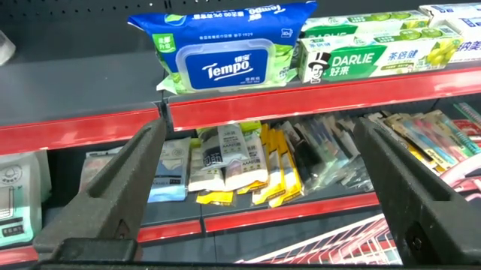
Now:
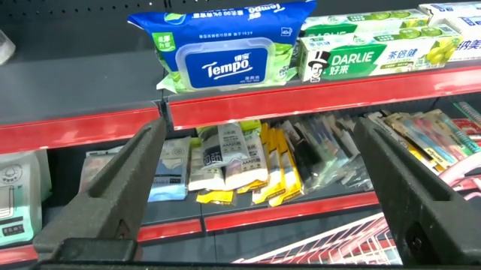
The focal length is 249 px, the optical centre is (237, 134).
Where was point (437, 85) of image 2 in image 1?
[437, 86]
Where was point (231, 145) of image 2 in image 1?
[231, 145]
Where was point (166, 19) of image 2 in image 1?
[166, 20]
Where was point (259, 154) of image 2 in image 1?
[259, 154]
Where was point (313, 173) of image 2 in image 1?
[313, 174]
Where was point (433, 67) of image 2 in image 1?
[433, 68]
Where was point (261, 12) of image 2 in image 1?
[261, 13]
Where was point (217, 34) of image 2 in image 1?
[217, 36]
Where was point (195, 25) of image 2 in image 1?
[196, 27]
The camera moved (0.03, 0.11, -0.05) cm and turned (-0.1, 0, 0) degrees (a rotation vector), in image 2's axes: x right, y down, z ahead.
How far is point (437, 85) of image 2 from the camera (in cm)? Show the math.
Match in image 1: (437, 86)
Lens distortion: small
With the camera's turn undone = (437, 86) rotated by (0.1, 0, 0) degrees = (437, 86)
Disparity in y = 86 - 85 = 1 px, too small to triangulate
Depth by eye: about 36.7 cm
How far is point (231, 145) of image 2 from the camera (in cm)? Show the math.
Match in image 1: (231, 145)
Lens distortion: small
With the camera's turn undone = (231, 145) rotated by (0.1, 0, 0) degrees = (231, 145)
Disparity in x = 231 - 231 = 0 px, too small to triangulate
Depth by eye: about 66.7 cm
